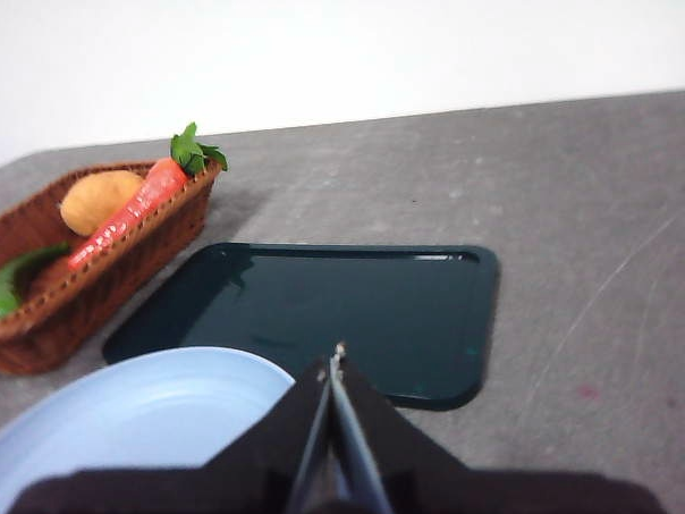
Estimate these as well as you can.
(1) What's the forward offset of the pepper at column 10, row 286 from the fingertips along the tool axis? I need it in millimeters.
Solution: The pepper at column 10, row 286 is 286mm ahead.
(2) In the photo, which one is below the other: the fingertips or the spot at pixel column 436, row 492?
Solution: In the photo, the spot at pixel column 436, row 492 is below the fingertips.
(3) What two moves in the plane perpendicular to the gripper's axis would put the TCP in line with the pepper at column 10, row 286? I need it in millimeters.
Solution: The gripper should go 264mm to the left and 93mm down.
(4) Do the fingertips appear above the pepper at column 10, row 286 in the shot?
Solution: No.
